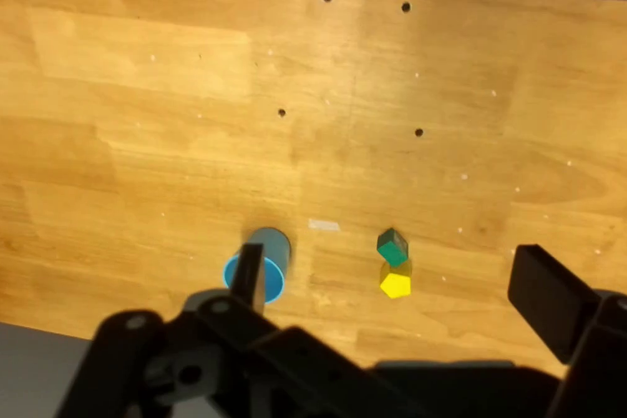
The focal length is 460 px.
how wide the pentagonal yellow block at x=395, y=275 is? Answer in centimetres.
Around 3.7 centimetres, I'd say.

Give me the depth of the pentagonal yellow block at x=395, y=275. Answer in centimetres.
The depth is 56.5 centimetres.

